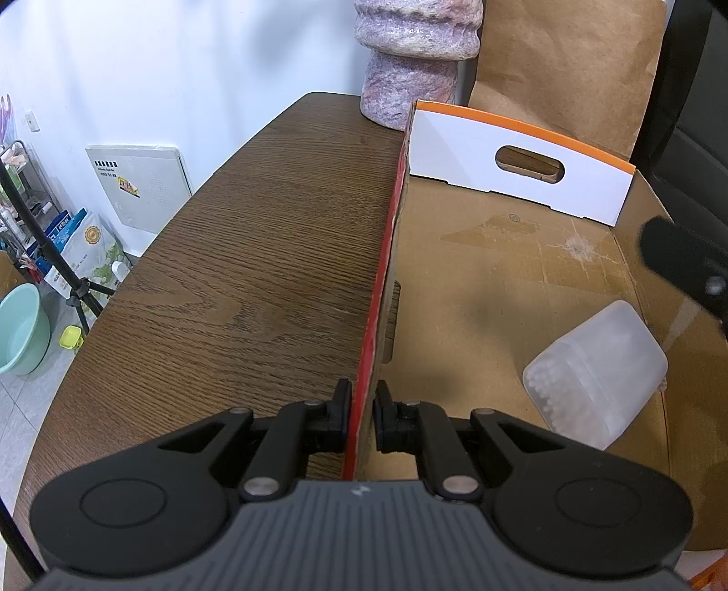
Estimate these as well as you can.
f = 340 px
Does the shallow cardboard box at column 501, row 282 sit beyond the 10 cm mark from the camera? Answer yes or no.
Yes
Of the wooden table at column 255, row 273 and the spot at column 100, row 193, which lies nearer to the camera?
The wooden table at column 255, row 273
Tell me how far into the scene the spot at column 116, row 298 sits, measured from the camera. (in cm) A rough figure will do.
21 cm
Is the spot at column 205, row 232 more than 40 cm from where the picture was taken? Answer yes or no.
No
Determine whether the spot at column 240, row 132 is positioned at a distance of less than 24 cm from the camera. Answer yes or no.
No
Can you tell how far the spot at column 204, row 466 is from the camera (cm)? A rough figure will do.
6 cm
